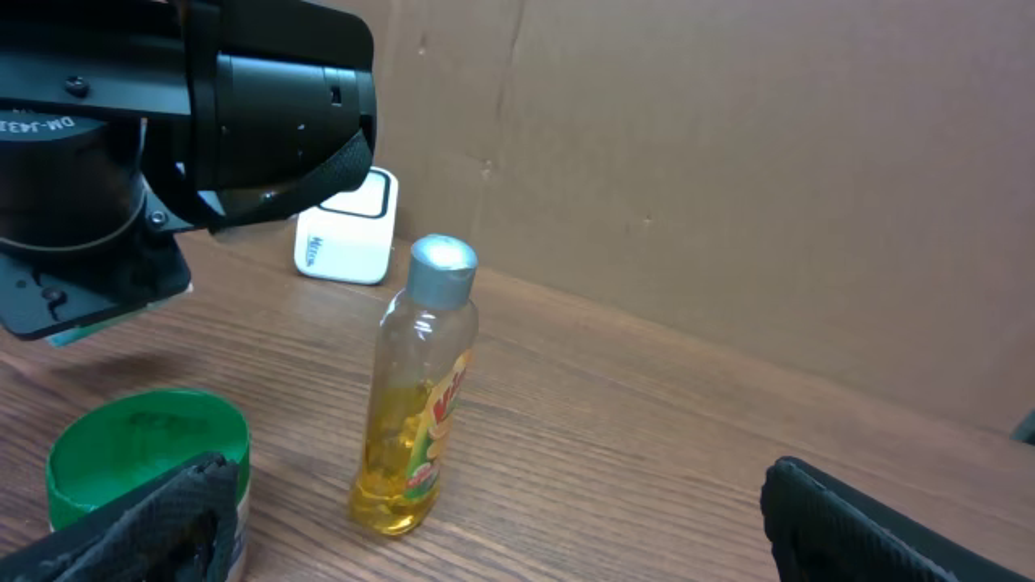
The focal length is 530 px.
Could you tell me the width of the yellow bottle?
~40 millimeters

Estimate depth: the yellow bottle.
~240 millimeters

